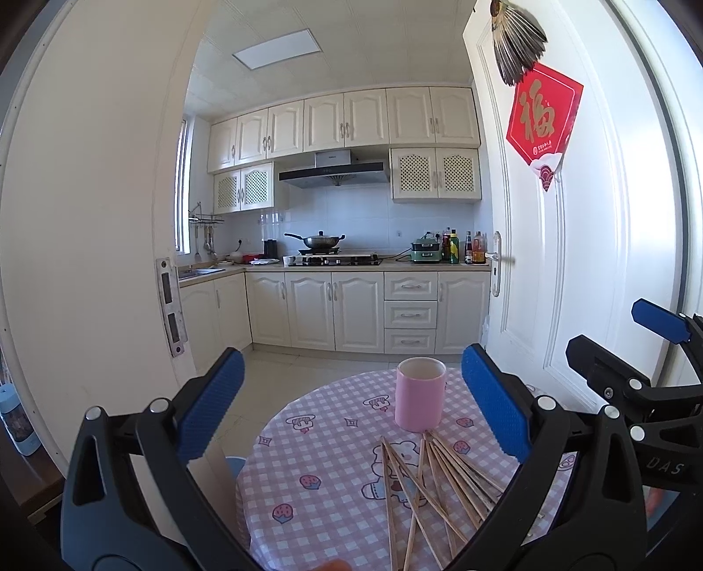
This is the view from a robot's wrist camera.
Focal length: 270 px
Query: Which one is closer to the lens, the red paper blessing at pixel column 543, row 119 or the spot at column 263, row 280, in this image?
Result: The red paper blessing at pixel column 543, row 119.
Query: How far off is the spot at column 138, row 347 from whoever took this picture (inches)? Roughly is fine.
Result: 10 in.
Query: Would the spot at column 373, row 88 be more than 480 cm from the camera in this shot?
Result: No.
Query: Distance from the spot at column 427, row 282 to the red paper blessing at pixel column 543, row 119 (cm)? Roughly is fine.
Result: 150 cm.
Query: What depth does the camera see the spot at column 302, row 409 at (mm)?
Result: 459 mm.
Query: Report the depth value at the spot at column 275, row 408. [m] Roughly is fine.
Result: 1.45 m.
